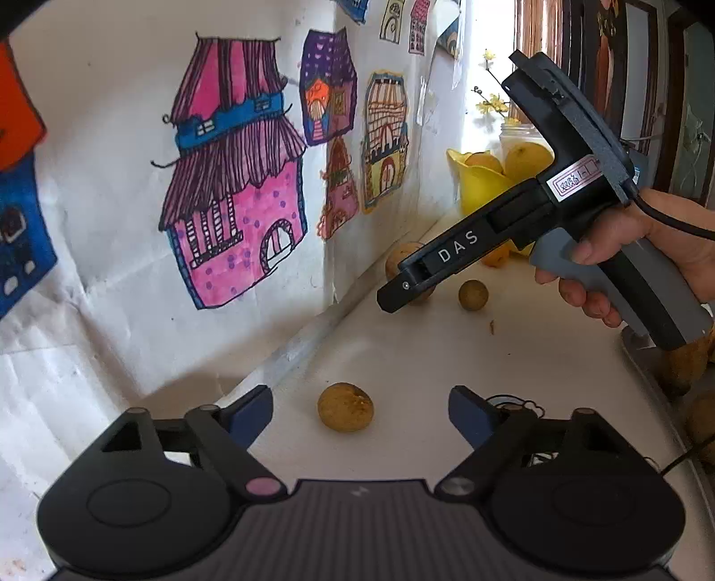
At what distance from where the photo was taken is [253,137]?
11.8 cm

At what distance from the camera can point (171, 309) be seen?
11.1cm

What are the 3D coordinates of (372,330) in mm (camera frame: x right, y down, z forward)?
(9, 16, 247)

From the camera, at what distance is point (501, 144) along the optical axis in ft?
1.047

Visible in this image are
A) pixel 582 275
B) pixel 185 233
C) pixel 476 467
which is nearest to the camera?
pixel 476 467

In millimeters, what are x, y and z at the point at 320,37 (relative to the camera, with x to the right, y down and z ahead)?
(-19, -132, 120)

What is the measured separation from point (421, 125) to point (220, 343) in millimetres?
272

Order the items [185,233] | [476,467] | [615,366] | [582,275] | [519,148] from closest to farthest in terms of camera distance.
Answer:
1. [476,467]
2. [185,233]
3. [582,275]
4. [615,366]
5. [519,148]

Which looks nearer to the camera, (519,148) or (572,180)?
(572,180)

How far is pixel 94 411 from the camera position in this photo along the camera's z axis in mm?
80

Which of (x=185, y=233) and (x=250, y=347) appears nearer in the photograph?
(x=185, y=233)

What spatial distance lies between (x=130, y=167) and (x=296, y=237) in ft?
0.310

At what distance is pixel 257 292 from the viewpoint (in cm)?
15.0

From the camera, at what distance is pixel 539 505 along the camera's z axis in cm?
4.8

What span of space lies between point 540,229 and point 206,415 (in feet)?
0.600

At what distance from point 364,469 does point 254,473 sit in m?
0.107

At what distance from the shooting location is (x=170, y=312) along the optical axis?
0.111 meters

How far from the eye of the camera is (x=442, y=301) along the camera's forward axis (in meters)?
0.286

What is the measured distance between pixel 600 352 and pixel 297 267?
0.264 meters

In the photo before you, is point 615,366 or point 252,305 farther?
point 615,366

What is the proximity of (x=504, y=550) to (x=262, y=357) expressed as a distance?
0.464 feet

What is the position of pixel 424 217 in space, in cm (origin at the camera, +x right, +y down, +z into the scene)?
(7.6, -10.9, 37.5)

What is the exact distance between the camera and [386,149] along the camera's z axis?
0.746 feet
